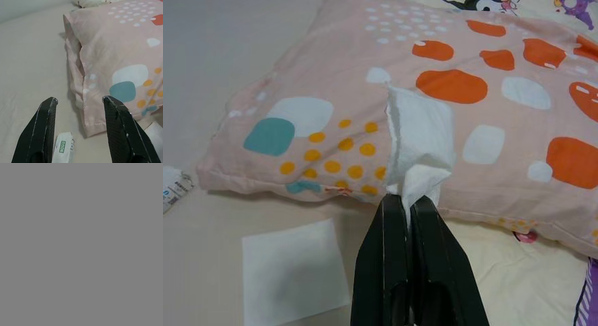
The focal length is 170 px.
1. Tell me how far into the scene pixel (74, 148) sits, measured from the camera. In centimetres, please. Tell me briefly.
About 36.7 centimetres.
2. Tell me how far into the scene the small paper packet at (62, 156) sits, measured from the camera. In centimetres, please. Tell me briefly.
About 33.2 centimetres.
3. Tell me how far into the scene pixel (42, 113) sits, measured from the camera. In centimetres, please. Tell me briefly.
About 8.3 centimetres.
4. Tell me how far into the scene pixel (3, 147) sits, measured from the camera. In centimetres, please. Tell me briefly.
About 38.4 centimetres.
5. Tell me how far into the scene pixel (22, 152) sits, measured from the camera. In centimetres, please. Tell me briefly.
About 6.4 centimetres.
